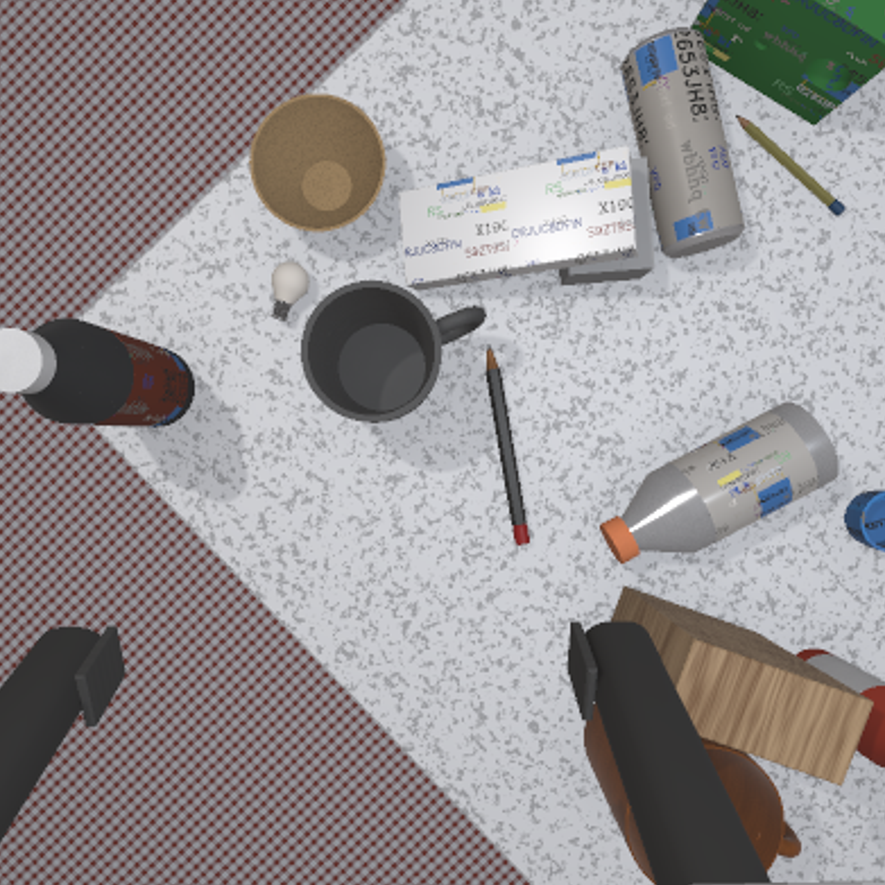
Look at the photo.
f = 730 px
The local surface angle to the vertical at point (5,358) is 90 degrees.
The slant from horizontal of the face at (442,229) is 19 degrees.
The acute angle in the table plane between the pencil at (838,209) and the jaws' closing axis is 42 degrees.
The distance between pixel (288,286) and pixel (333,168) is 9.3 cm.
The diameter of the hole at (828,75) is 2.9 cm.
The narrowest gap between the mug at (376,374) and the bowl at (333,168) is 4.9 cm.
